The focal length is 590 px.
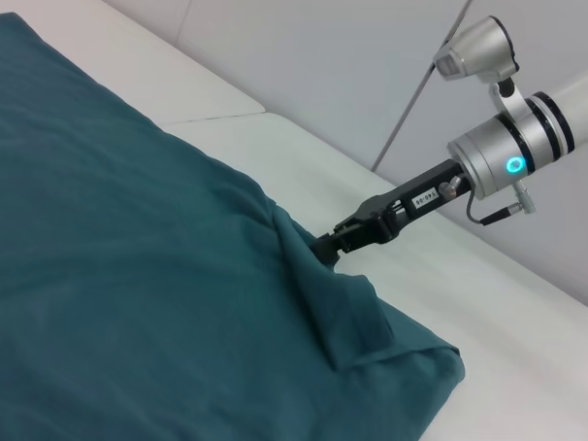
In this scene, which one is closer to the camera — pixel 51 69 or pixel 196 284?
pixel 196 284

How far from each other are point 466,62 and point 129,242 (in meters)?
0.274

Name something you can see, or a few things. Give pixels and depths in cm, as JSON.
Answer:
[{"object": "shirt", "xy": [128, 283], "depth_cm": 38.1}, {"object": "grey wall", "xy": [370, 58], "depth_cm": 79.2}]

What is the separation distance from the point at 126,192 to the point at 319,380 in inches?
8.65

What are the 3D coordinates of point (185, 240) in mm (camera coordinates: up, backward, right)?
(-15, -454, -83)

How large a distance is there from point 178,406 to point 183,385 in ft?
0.053

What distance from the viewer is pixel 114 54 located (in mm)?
767

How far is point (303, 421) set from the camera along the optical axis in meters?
0.345

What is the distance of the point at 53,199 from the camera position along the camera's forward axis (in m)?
0.425

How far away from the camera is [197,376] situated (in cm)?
33.8

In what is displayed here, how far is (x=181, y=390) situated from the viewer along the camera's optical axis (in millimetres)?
323

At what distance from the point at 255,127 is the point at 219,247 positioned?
13.26 inches

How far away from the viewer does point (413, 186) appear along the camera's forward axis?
0.468 meters

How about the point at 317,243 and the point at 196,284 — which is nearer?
the point at 196,284

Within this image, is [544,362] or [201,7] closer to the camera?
[544,362]

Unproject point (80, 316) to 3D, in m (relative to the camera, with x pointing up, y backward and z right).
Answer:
(-0.055, -0.336, -0.122)

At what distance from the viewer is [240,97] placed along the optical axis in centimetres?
85.8

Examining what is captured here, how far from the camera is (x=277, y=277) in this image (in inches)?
18.39
